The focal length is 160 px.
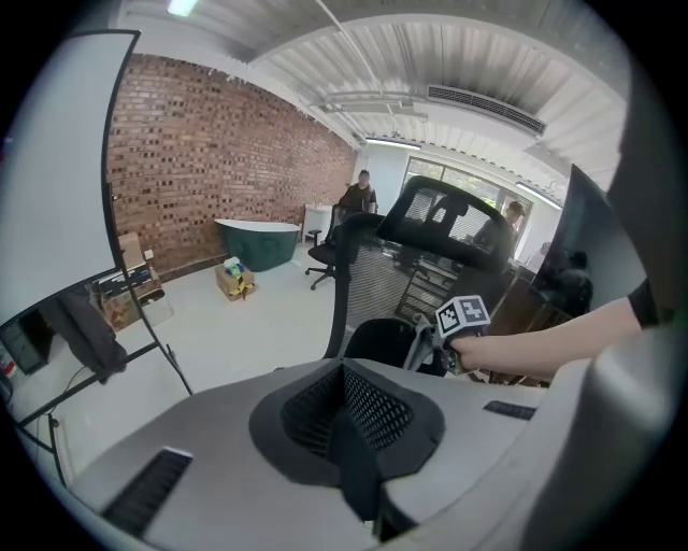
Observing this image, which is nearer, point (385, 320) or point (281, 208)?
point (385, 320)

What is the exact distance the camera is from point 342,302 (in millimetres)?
425

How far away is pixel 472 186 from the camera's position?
265.7 centimetres

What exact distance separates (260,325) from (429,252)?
1.308 metres

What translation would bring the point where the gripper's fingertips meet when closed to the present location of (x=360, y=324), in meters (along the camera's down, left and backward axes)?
(0.093, -0.037, -0.331)

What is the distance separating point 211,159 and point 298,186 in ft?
4.760

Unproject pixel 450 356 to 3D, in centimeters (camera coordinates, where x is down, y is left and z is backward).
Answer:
(18.3, -23.0, -29.2)

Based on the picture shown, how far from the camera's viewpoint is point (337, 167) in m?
3.135

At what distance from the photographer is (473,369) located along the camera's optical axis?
249mm

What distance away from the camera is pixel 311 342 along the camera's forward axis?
3.854 ft

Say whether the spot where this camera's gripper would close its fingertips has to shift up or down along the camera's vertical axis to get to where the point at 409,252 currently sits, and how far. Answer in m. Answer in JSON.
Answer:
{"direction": "up", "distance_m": 0.100}

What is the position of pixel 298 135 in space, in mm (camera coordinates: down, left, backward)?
(-2143, 723, -2042)

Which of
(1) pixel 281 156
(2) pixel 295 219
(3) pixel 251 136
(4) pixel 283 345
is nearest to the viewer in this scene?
(4) pixel 283 345

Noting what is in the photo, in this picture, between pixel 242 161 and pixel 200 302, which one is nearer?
pixel 200 302

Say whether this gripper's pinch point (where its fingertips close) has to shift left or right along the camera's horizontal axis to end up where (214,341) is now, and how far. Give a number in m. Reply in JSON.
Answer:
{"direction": "left", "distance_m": 0.939}

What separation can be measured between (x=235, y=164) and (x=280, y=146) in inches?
28.84

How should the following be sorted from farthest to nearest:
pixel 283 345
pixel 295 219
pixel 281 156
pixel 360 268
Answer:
pixel 295 219 > pixel 281 156 > pixel 283 345 > pixel 360 268

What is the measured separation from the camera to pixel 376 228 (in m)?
0.356

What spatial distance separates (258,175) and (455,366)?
2599mm

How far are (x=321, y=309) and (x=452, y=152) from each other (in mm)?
3780

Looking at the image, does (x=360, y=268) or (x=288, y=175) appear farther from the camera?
(x=288, y=175)

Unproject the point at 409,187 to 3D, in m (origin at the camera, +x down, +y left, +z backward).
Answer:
(-0.175, -0.133, -0.302)

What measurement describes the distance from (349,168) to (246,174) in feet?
8.528

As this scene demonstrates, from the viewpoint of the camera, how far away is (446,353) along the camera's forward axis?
11.89 inches

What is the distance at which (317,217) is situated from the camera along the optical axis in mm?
2824

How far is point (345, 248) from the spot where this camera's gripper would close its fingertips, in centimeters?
29.6

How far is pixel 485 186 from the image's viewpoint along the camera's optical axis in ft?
8.272
